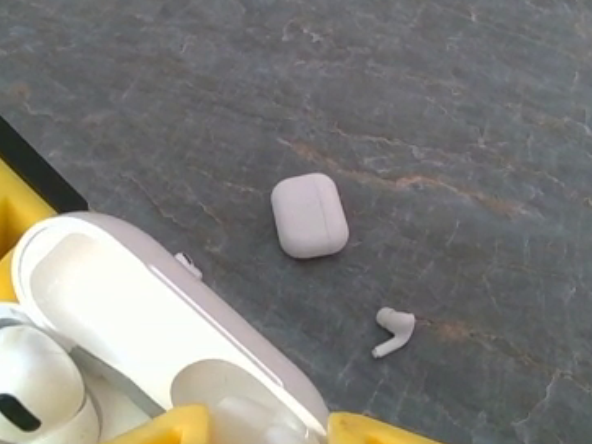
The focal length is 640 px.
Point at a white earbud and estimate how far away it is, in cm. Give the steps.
Pixel: (26, 399)
Endpoints: (9, 442), (67, 355)
Size in pixels = sqrt((67 - 9)^2 + (442 - 355)^2) = 105 px
Physical size ≈ 1.4 cm
Depth = focal length * physical size / size in pixels = 640 * 1.4 / 105 = 8.5 cm
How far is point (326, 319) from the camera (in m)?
0.388
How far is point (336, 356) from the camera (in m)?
0.374
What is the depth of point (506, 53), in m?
0.519
